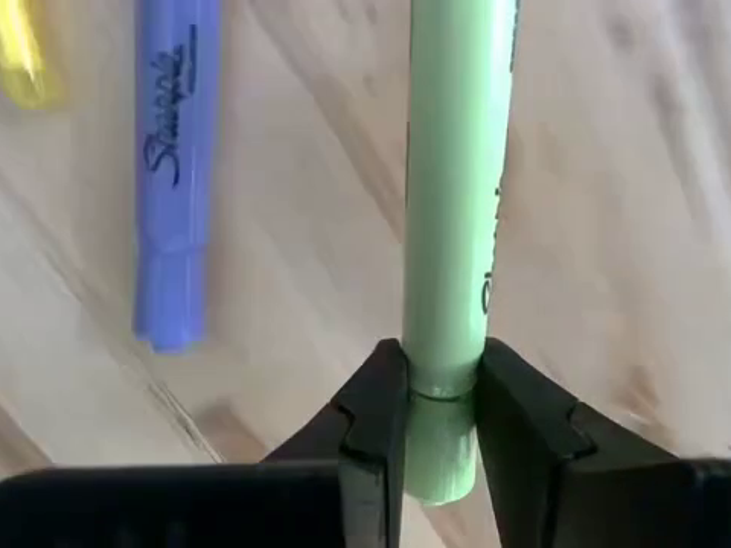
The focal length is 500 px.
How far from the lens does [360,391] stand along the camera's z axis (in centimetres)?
7.8

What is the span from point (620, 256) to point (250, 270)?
0.362ft

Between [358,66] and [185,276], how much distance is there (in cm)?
7.0

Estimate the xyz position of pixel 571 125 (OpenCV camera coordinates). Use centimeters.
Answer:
(5.8, -4.1, 13.4)

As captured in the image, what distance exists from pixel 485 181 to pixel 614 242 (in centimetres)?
8.6

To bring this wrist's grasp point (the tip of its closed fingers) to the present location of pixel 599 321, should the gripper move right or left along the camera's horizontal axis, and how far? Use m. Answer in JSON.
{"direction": "right", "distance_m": 0.057}

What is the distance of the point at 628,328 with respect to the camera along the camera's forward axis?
0.503 feet

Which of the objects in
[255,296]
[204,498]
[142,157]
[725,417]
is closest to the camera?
[204,498]

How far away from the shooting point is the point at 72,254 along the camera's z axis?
137 millimetres

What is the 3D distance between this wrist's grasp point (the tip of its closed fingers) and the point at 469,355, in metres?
0.02

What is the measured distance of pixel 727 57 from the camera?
130mm

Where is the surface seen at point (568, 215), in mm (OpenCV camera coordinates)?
(60, -17, 141)

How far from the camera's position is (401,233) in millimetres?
140

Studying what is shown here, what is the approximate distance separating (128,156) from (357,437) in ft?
0.34

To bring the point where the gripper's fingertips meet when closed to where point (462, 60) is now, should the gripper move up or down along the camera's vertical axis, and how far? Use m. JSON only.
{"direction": "up", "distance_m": 0.051}

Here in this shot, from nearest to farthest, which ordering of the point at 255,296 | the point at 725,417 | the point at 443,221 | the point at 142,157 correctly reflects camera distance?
the point at 443,221 → the point at 142,157 → the point at 255,296 → the point at 725,417

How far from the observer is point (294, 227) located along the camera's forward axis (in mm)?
138

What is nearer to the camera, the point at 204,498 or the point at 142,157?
the point at 204,498

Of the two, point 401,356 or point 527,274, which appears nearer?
point 401,356

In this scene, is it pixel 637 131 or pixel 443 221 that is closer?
pixel 443 221

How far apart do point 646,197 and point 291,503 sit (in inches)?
5.63

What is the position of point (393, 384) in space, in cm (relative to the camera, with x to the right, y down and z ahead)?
(0.5, 1.8, 8.1)

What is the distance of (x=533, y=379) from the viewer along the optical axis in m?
0.08

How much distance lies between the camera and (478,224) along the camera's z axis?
8.2cm

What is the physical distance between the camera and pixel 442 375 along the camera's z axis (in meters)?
0.09

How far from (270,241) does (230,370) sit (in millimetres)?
42

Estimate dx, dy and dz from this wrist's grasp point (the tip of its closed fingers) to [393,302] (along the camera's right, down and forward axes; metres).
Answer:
(-0.009, -0.010, 0.038)
